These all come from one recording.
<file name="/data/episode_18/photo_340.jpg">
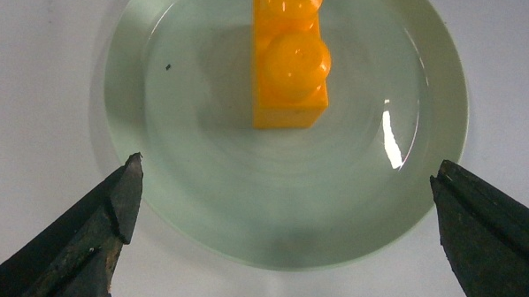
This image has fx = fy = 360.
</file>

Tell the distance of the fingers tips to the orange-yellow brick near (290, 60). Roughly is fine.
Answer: The orange-yellow brick near (290, 60) is located 6 cm from the end effector's fingertips.
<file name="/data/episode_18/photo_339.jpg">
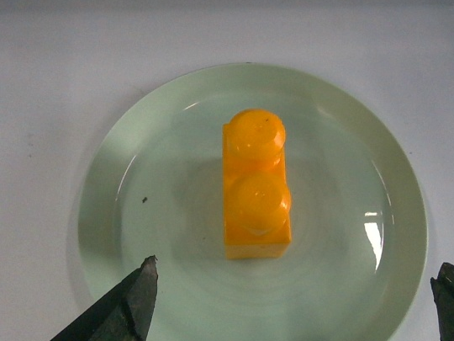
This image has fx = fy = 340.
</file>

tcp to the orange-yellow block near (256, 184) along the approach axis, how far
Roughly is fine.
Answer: The fingertips would draw level with the orange-yellow block near (256, 184) after a forward move of 5 cm.
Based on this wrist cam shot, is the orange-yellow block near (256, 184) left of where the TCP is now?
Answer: yes
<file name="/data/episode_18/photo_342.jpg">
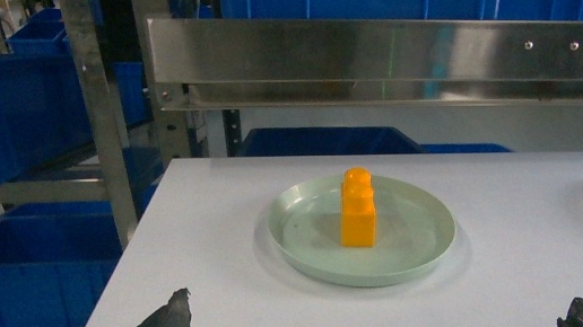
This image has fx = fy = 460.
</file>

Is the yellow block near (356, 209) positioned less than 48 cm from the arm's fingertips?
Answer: yes
